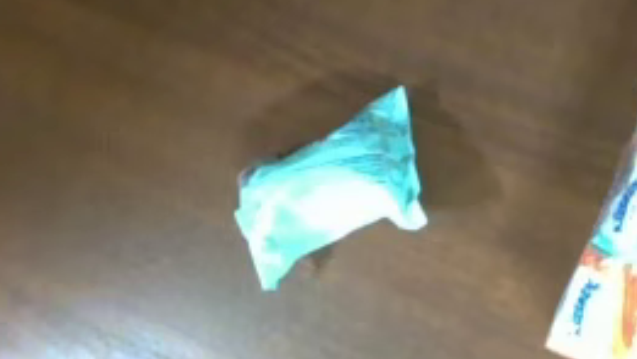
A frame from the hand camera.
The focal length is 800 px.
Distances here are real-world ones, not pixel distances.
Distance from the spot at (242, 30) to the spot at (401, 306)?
Looks like 20.2 cm.
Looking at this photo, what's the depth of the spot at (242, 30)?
The spot at (242, 30) sits about 51.4 cm away.
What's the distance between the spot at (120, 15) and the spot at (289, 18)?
Estimated: 12.7 cm.
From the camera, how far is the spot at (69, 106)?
It's roughly 56.0 cm from the lens.
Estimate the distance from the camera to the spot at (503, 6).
The spot at (503, 6) sits about 45.0 cm away.
